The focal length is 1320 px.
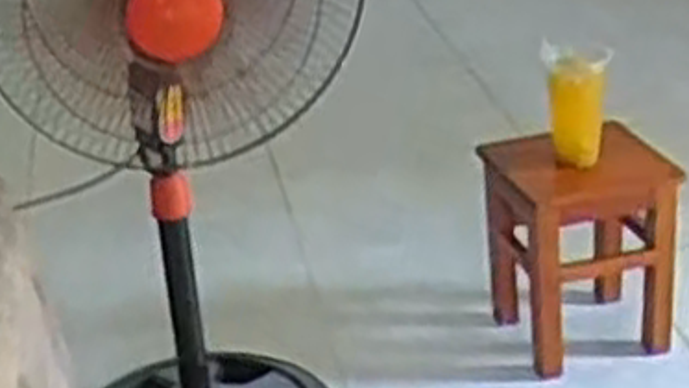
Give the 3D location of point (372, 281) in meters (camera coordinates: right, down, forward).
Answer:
(0.045, 0.146, 2.220)

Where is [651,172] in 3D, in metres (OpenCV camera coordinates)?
(0.375, -0.027, 1.686)

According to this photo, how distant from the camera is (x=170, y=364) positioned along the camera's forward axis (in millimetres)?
1830

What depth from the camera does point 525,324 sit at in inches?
74.38

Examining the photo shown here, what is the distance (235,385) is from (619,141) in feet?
1.953

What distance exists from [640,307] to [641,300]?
11 millimetres

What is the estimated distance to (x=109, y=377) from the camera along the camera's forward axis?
189.9cm

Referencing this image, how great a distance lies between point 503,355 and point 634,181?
324mm

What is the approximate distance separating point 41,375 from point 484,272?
0.864 metres

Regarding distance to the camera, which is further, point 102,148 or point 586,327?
point 586,327

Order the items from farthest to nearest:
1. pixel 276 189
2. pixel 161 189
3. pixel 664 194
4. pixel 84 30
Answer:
pixel 276 189 → pixel 664 194 → pixel 161 189 → pixel 84 30

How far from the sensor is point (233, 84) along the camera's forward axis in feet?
4.700

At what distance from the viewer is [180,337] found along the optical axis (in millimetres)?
1803

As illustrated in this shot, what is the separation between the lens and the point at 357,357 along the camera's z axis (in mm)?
1901

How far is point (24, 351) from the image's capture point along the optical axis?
1.405 meters

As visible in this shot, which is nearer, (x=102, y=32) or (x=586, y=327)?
(x=102, y=32)

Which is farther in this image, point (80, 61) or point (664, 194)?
point (664, 194)

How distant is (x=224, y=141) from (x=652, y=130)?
1149 millimetres

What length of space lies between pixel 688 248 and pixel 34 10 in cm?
100.4

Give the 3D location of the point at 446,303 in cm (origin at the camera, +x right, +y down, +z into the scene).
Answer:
(14.6, 16.0, 196.0)

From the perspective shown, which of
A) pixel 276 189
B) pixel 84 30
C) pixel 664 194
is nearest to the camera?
pixel 84 30

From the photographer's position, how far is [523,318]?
1896 mm

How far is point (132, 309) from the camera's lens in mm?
1776
